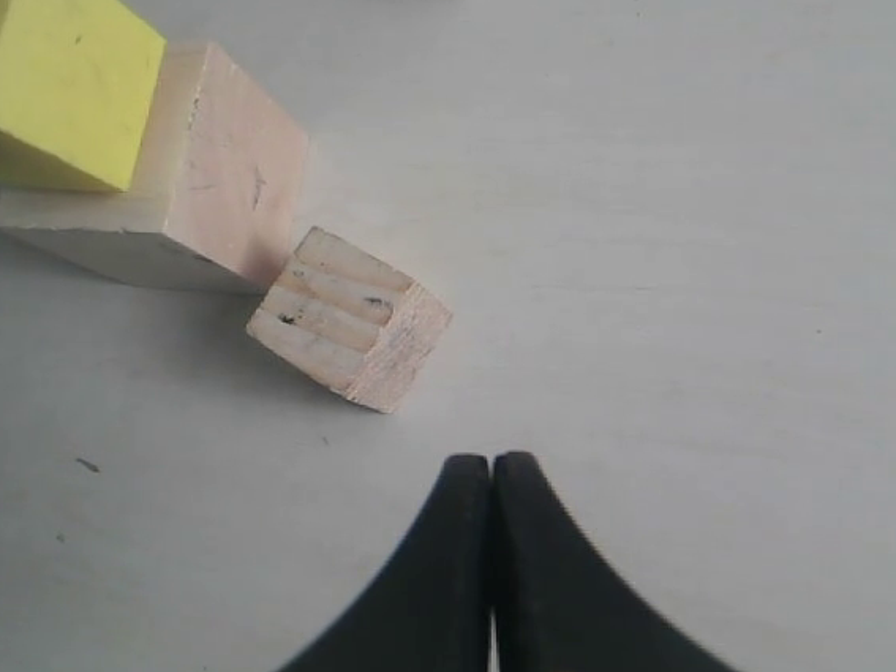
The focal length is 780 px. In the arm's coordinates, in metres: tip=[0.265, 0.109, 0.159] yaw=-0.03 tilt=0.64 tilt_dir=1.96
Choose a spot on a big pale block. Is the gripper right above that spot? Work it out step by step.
Big pale block: at (201, 222)
Going straight down, the gripper lands at: (612, 489)
Offset right in the image ~ -0.149 m
Offset up in the image ~ 0.097 m
Image right, in the arm's axes = (cos(yaw), sin(yaw)) = (cos(-0.03), sin(-0.03)) = (1.000, -0.030)
Image up, in the arm's axes = (-sin(yaw), cos(yaw)) = (0.030, 1.000)
Move = offset right * image right + offset up * image up = -0.149 * (1.000, -0.030) + 0.097 * (0.030, 1.000) = (-0.146, 0.101) m
New position = tip + move = (0.265, 0.109) + (-0.146, 0.101) = (0.119, 0.210) m
Distance to move = sqrt((-0.146)**2 + 0.101**2) = 0.178 m
Lined up (within 0.02 m)? 0.178 >= 0.02, so no
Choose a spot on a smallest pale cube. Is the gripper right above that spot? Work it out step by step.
Smallest pale cube: at (348, 318)
Going straight down, the gripper lands at: (612, 489)
Offset right in the image ~ -0.091 m
Offset up in the image ~ 0.059 m
Image right, in the arm's axes = (cos(yaw), sin(yaw)) = (cos(-0.03), sin(-0.03)) = (1.000, -0.030)
Image up, in the arm's axes = (-sin(yaw), cos(yaw)) = (0.030, 1.000)
Move = offset right * image right + offset up * image up = -0.091 * (1.000, -0.030) + 0.059 * (0.030, 1.000) = (-0.089, 0.062) m
New position = tip + move = (0.265, 0.109) + (-0.089, 0.062) = (0.176, 0.171) m
Distance to move = sqrt((-0.089)**2 + 0.062**2) = 0.108 m
Lined up (within 0.02 m)? 0.108 >= 0.02, so no
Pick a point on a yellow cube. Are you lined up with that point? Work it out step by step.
Yellow cube: at (67, 60)
Going straight down, the gripper lands at: (612, 489)
Offset right in the image ~ -0.158 m
Offset up in the image ~ 0.130 m
Image right, in the arm's axes = (cos(yaw), sin(yaw)) = (cos(-0.03), sin(-0.03)) = (1.000, -0.030)
Image up, in the arm's axes = (-sin(yaw), cos(yaw)) = (0.030, 1.000)
Move = offset right * image right + offset up * image up = -0.158 * (1.000, -0.030) + 0.130 * (0.030, 1.000) = (-0.154, 0.135) m
New position = tip + move = (0.265, 0.109) + (-0.154, 0.135) = (0.111, 0.244) m
Distance to move = sqrt((-0.154)**2 + 0.135**2) = 0.205 m
Lined up (within 0.02 m)? 0.205 >= 0.02, so no
